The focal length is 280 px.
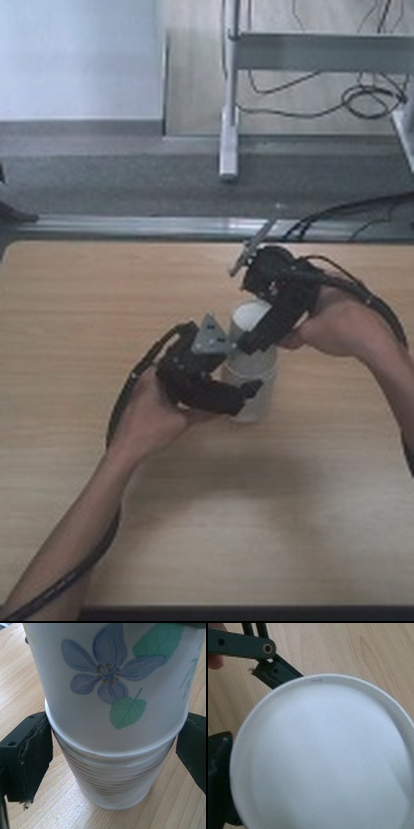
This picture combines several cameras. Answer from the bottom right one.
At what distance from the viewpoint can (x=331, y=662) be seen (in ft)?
0.916

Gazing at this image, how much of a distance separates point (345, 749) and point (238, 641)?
0.083m

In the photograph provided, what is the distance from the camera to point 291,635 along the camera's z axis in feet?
0.917

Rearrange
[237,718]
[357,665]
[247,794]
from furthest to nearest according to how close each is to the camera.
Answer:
1. [357,665]
2. [237,718]
3. [247,794]

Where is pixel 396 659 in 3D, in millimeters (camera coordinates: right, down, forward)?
(83, -65, 286)

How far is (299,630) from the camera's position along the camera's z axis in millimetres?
281

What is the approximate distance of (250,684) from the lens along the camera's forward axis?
0.267 m

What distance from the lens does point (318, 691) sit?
0.083 meters

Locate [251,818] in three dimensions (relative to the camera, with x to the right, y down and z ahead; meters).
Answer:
(-0.017, 0.026, 0.079)

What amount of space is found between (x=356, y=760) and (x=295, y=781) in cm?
1.9

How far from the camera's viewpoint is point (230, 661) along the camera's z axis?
0.268 meters

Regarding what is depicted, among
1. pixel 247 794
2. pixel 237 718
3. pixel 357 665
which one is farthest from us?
pixel 357 665

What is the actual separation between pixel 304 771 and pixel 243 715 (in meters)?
0.192

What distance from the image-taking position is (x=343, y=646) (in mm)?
283

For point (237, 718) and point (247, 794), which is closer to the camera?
point (247, 794)

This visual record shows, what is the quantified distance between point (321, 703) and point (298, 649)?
20.7 centimetres

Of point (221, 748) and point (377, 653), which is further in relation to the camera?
point (377, 653)

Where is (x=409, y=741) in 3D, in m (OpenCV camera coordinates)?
(0.028, 0.005, 0.083)

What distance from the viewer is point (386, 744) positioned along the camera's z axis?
0.083 meters

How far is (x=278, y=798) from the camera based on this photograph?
0.080m

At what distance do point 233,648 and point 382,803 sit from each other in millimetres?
97

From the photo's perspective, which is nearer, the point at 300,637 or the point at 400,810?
the point at 400,810
